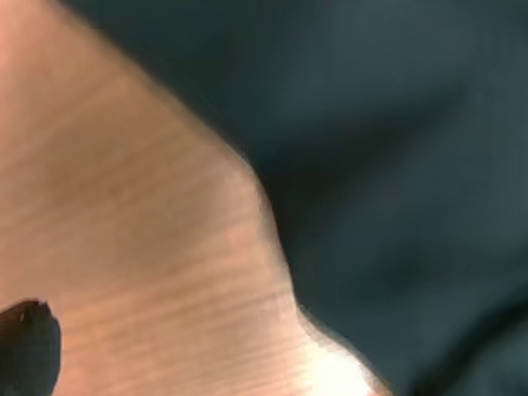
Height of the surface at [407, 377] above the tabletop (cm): 0.0
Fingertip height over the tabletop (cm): 11.7
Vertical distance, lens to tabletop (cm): 20.1
